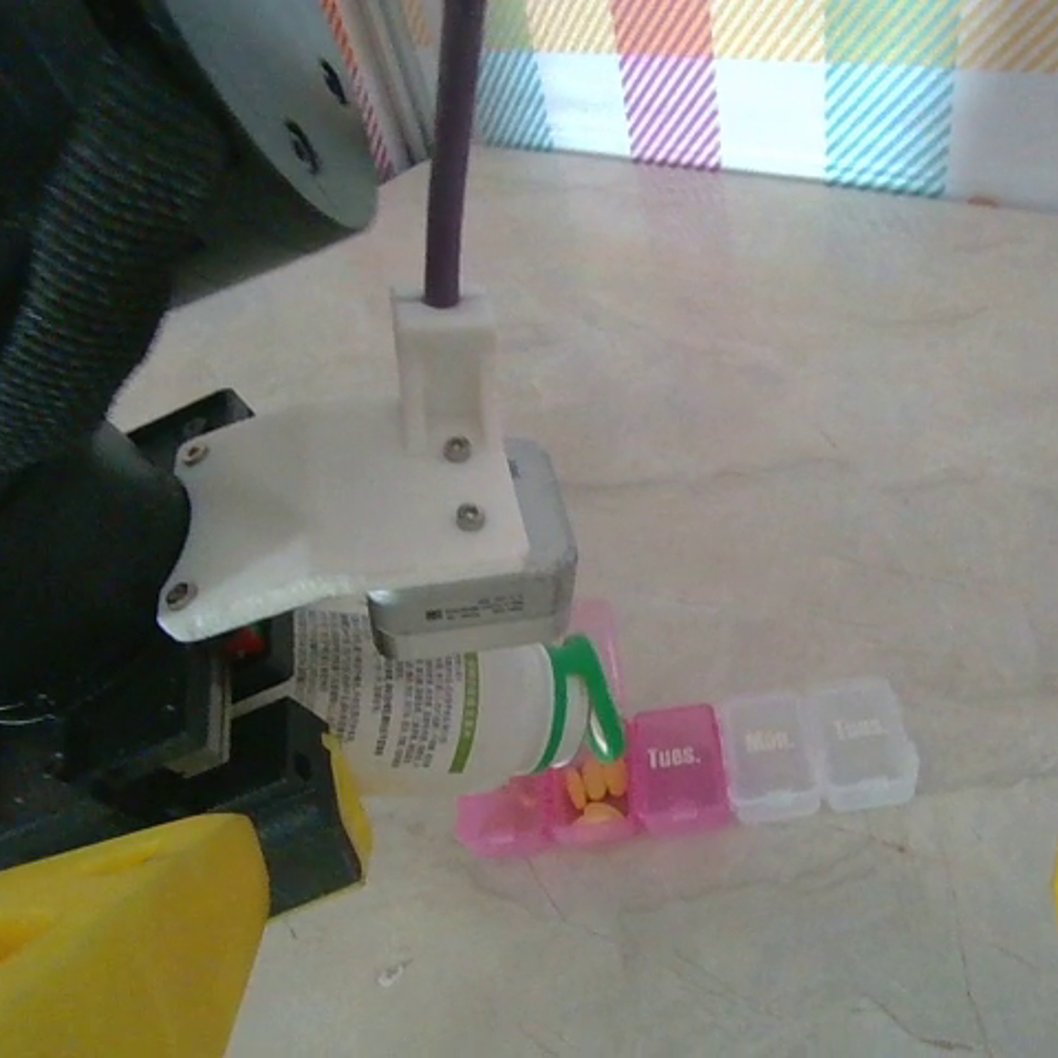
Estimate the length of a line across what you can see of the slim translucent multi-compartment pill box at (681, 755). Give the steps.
Real size ~ 4.2 cm
Edges: (675, 706), (692, 832)
Apparent size = sqrt((692 - 675)**2 + (832 - 706)**2) = 127 px
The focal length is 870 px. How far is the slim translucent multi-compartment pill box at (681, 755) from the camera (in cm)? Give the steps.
Depth = focal length * real size / apparent size = 870 * 4.2 / 127 = 28.8 cm
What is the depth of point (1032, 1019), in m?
0.227
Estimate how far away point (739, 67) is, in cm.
60.4
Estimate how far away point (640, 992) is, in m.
0.247
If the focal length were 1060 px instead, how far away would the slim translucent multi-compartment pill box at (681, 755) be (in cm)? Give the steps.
Depth = focal length * real size / apparent size = 1060 * 4.2 / 127 = 35.1 cm
